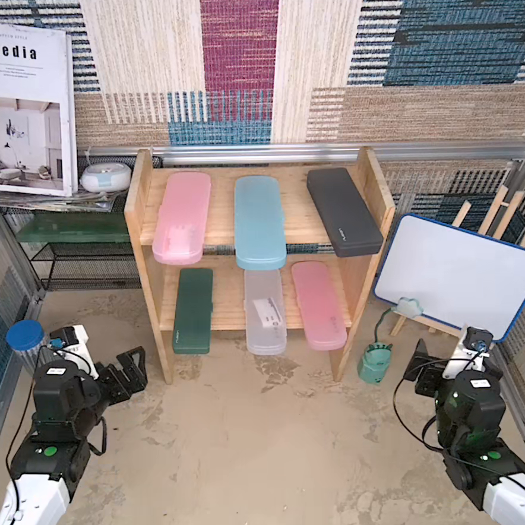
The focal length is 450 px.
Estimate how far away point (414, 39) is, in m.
0.808
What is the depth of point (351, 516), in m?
0.854
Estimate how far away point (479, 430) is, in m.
0.608
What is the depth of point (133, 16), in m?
0.768
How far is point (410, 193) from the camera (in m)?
1.074
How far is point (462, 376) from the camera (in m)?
0.621
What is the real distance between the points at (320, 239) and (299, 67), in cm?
37.0
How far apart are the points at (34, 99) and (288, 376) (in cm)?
74.8
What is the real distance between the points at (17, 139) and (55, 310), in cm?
50.2
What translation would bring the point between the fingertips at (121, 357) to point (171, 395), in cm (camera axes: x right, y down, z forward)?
6.1, 9.9, 21.0
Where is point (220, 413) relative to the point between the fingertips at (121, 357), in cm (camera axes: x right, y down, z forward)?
17.1, 13.6, 18.6
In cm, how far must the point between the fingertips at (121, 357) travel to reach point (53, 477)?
29.3
